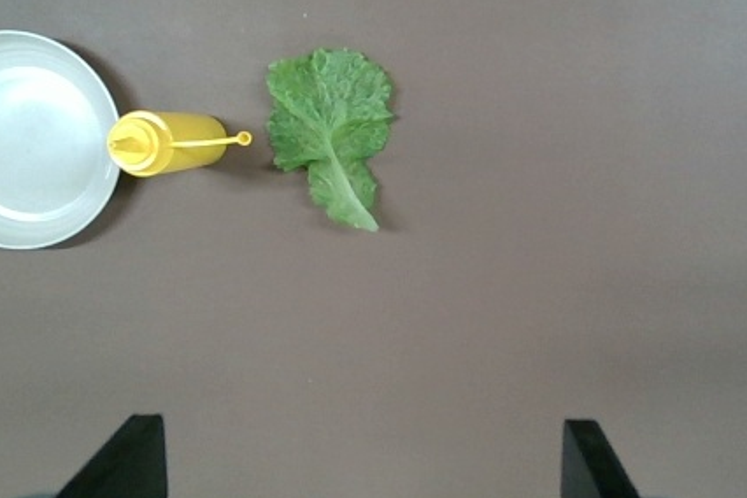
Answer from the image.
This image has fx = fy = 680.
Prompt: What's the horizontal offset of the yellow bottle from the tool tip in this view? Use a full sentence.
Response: The lateral move that lines the hand up with the yellow bottle is 0.165 metres left.

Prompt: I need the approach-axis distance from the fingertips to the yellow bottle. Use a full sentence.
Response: The forward offset of the yellow bottle from the gripper's fingertips along the gripper's pointing direction is 0.331 metres.

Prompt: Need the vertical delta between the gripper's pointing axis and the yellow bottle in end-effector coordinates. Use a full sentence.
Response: Seen from the wrist camera, the yellow bottle sits off the gripper axis vertically, at 0.056 metres up.

